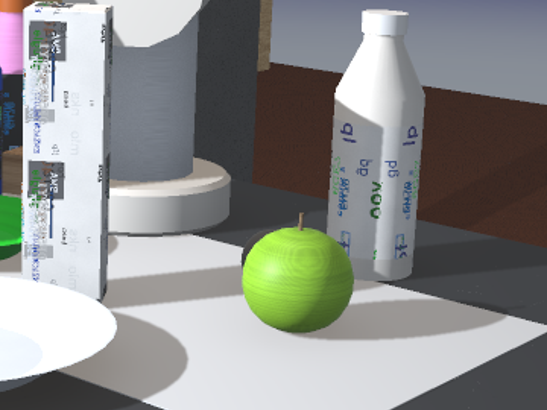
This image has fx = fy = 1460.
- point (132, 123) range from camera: 105.7 cm
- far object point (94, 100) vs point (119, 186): point (119, 186)
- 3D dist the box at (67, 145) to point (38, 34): 6.7 cm
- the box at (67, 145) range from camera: 85.9 cm
